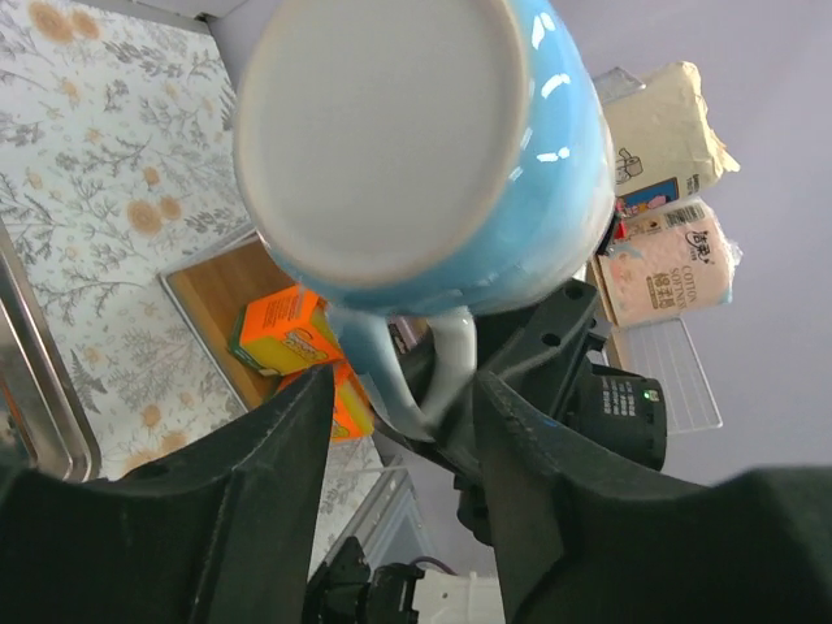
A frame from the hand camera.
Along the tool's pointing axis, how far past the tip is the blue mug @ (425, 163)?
Roughly 0.007 metres.
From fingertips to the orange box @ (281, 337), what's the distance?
Roughly 0.431 metres.
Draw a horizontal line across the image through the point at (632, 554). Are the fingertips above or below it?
Above.
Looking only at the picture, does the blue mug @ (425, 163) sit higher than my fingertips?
Yes.
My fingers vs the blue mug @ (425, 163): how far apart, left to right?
0.005 metres to the right.
